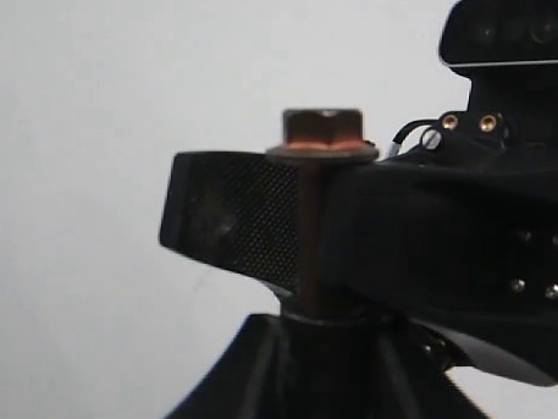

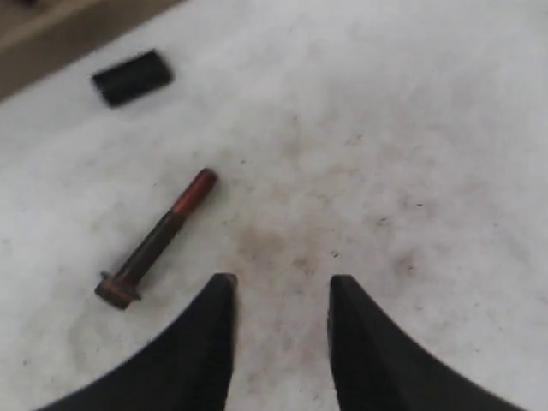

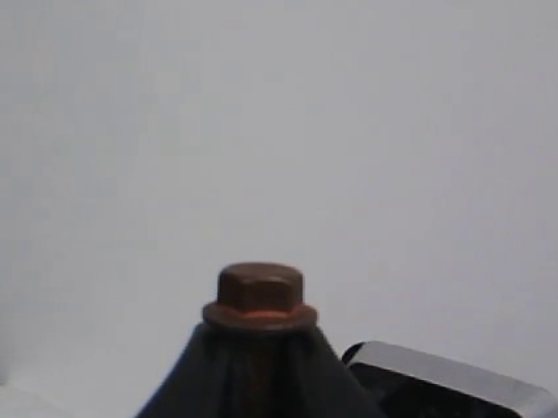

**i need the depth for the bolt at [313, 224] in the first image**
10.3 centimetres

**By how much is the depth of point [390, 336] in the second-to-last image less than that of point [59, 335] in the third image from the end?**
87.7 centimetres

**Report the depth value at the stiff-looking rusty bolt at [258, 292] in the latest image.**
10.7 centimetres

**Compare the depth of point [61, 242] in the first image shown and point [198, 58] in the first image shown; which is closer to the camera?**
Point [198, 58] in the first image shown

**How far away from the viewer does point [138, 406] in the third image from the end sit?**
90.3 centimetres

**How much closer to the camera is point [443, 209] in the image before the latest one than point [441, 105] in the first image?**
39.9 centimetres

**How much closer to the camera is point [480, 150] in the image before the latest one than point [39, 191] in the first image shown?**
66.3 centimetres

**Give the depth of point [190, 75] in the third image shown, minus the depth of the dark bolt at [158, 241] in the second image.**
40.7 centimetres

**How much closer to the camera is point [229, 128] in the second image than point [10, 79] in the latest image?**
41.4 centimetres

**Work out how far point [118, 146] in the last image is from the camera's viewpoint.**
63.2 centimetres

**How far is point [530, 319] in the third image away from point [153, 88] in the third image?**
40.2 centimetres

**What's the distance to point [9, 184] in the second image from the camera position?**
19.6 centimetres

